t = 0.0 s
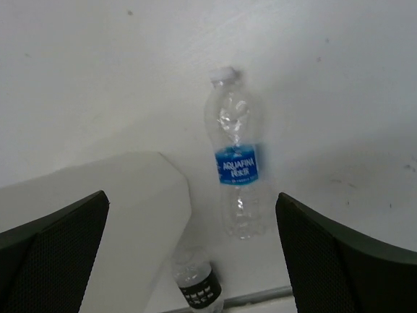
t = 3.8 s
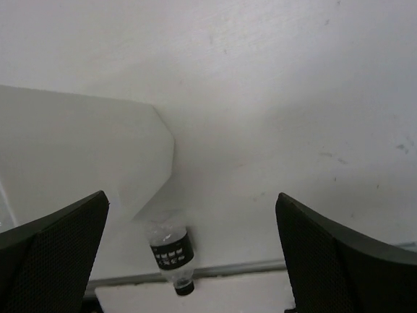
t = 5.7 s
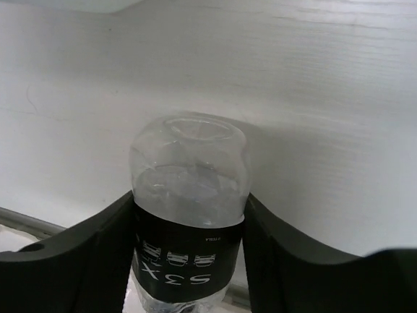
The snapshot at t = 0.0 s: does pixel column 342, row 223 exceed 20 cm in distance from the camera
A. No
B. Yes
B. Yes
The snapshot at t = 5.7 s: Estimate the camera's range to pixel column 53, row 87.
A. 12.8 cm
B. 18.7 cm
B. 18.7 cm
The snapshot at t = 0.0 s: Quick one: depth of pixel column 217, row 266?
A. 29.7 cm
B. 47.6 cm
B. 47.6 cm
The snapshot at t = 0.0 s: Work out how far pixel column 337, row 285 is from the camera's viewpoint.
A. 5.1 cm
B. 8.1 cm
B. 8.1 cm
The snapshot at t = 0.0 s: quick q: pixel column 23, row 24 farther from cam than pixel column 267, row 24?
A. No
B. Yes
B. Yes
